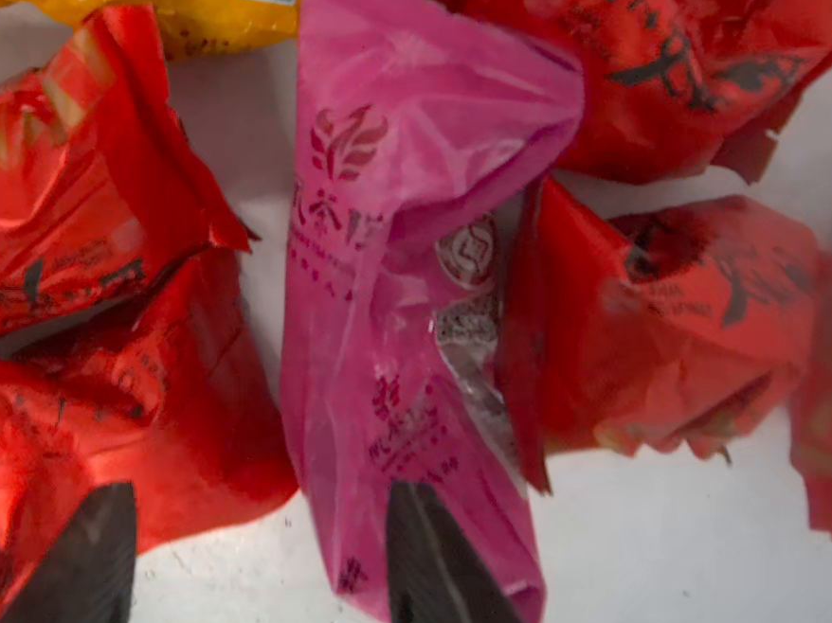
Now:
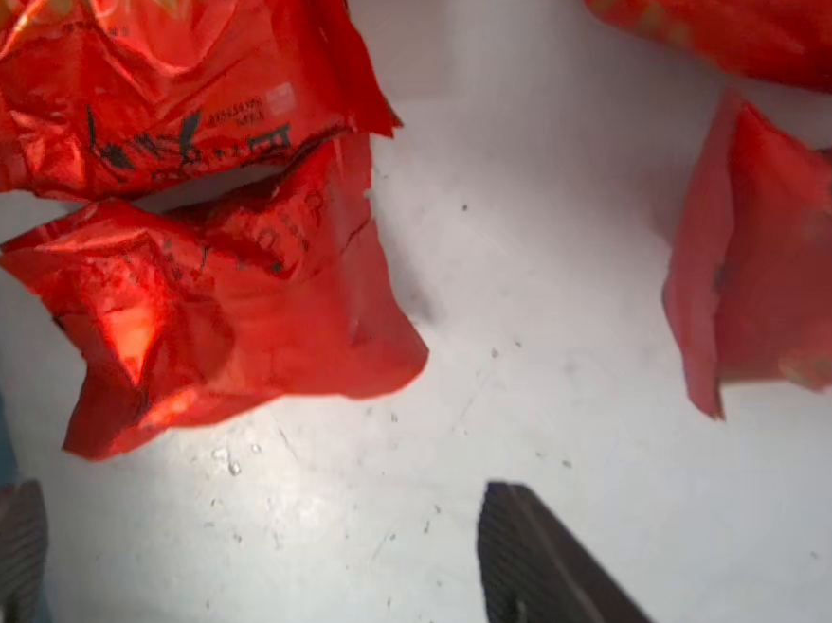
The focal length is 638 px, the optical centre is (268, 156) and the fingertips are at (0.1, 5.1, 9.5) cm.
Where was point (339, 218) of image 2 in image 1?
[205, 339]
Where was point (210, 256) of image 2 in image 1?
[67, 408]
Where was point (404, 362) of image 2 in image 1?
[283, 476]
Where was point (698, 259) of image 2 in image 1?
[521, 336]
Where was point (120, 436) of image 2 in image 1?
out of view
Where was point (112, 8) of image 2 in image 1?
out of view
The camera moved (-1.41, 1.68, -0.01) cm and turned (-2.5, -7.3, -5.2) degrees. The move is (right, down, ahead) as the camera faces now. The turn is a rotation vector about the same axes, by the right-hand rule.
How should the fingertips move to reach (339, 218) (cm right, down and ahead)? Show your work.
Same point in image 1: (205, 339)
Lens distortion: small, but non-square pixels can throw off triangulation
Depth by eye: about 12.8 cm
Right of the camera = (x - centre x) * depth / focal length = (339 - 268) * 12.8 / 638 = 1.4 cm
Down from the camera = (y - centre y) * depth / focal length = (218 - 156) * 12.8 / 638 = 1.2 cm
Offset = (right, down, depth) - fingertips = (1.4, 1.2, 12.8) - (0.1, 5.1, 9.5) = (1.3, -3.9, 3.3) cm
Between the fingers? no
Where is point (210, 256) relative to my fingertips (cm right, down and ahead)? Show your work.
Same point in image 1: (67, 408)
Lens distortion: small, but non-square pixels can throw off triangulation
Depth by eye: about 12.3 cm
Right of the camera = (x - centre x) * depth / focal length = (210 - 268) * 12.3 / 638 = -1.1 cm
Down from the camera = (y - centre y) * depth / focal length = (256 - 156) * 12.3 / 638 = 1.9 cm
Offset = (right, down, depth) - fingertips = (-1.1, 1.9, 12.3) - (0.1, 5.1, 9.5) = (-1.2, -3.2, 2.8) cm
Between the fingers? no
